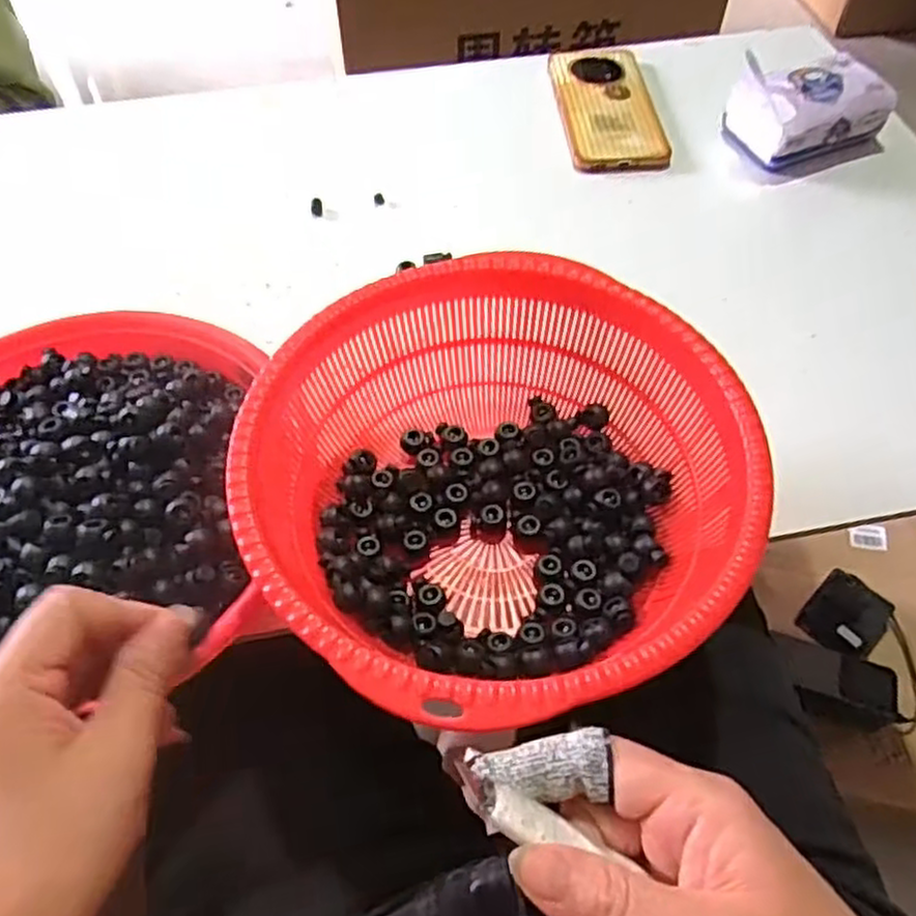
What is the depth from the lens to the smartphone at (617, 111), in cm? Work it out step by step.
Opposite edges: (593, 50), (626, 171)
True span parallel to the image plane ≈ 10.6 cm
Apparent span = √((626 - 593)² + (171 - 50)²) = 125 px
Focal length ≈ 760 px
Depth = focal length · true span / apparent span = 760 · 10.6 / 125 = 64.4 cm
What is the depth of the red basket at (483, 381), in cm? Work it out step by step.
Opposite edges: (227, 491), (773, 491)
True span parallel to the image plane ≈ 26.8 cm
Apparent span = 773 - 227 = 546 px
Depth = focal length · true span / apparent span = 760 · 26.8 / 546 = 37.3 cm
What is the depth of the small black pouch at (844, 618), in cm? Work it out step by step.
Opposite edges: (814, 591), (879, 642)
True span parallel to the image plane ≈ 9.0 cm
Apparent span = √((879 - 814)² + (642 - 591)²) = 83 px
Depth = focal length · true span / apparent span = 760 · 9.0 / 83 = 82.4 cm
